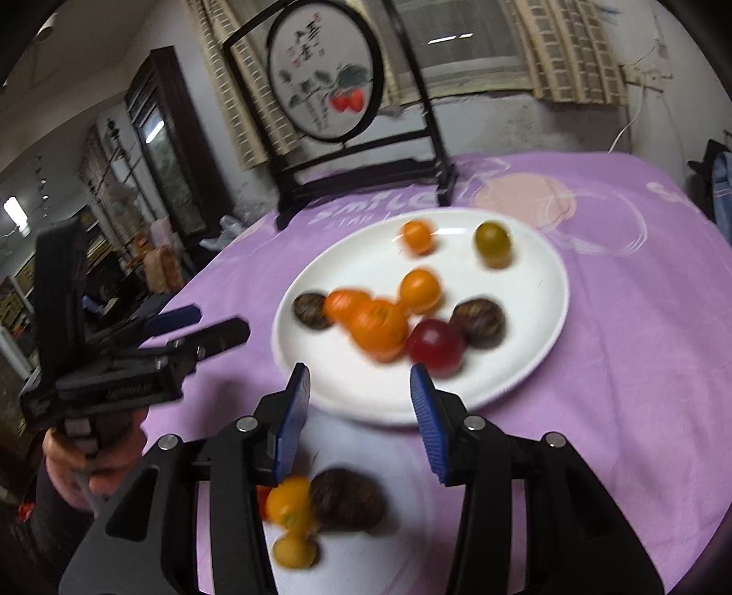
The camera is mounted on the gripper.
Which is nearer to the camera, would you say: the spot at pixel x=458, y=243 or the spot at pixel x=239, y=436?
A. the spot at pixel x=458, y=243
B. the spot at pixel x=239, y=436
Answer: B. the spot at pixel x=239, y=436
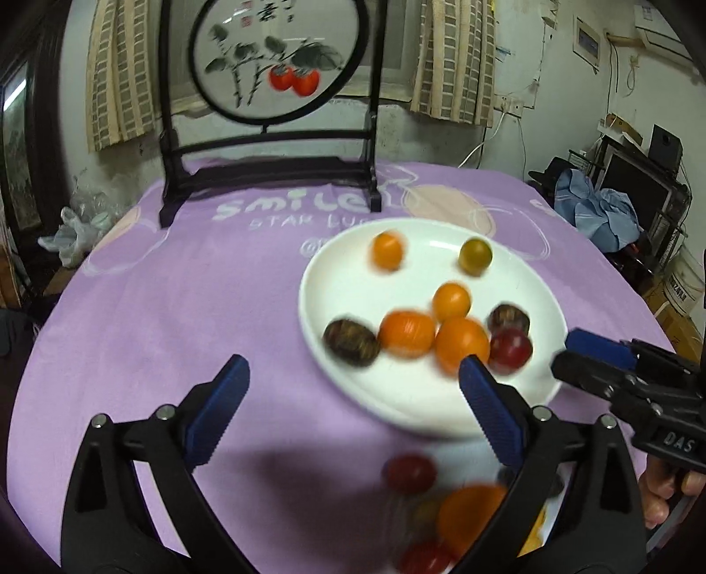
Which is nearer to the camera, would you say: the spot at pixel x=217, y=421 or the spot at pixel x=277, y=281?
A. the spot at pixel x=277, y=281
B. the spot at pixel x=217, y=421
Answer: B. the spot at pixel x=217, y=421
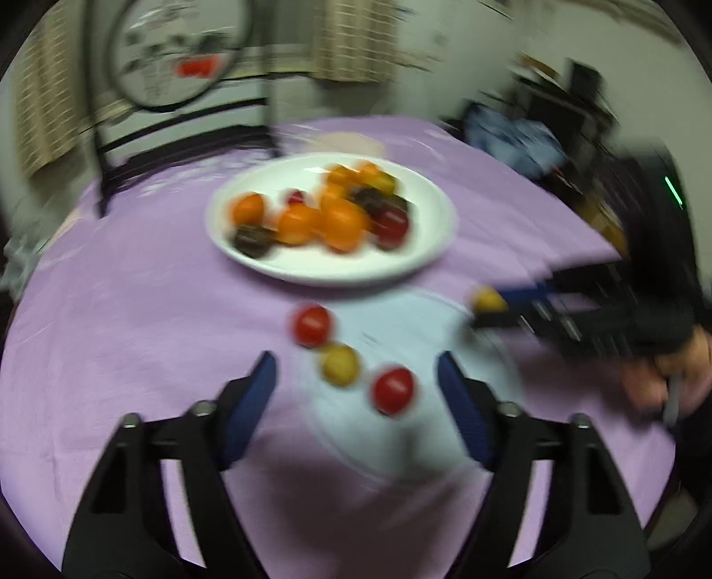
Which is nearer to the camera, would you say: the spot at pixel x=474, y=328 or the spot at pixel x=451, y=324?
A. the spot at pixel x=474, y=328
B. the spot at pixel x=451, y=324
Answer: A. the spot at pixel x=474, y=328
